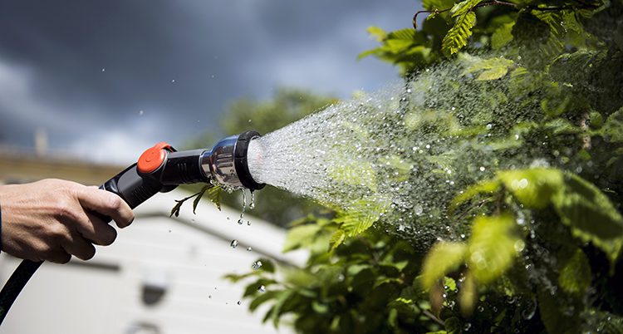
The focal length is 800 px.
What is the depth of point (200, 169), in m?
0.902
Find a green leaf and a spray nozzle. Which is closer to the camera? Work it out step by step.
Green leaf: at (493, 247), depth ≈ 58.9 cm
Spray nozzle: at (186, 169), depth ≈ 91.7 cm
Depths: 58.9 < 91.7
Answer: green leaf
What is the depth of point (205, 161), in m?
0.891
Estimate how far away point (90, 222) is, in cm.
91.1
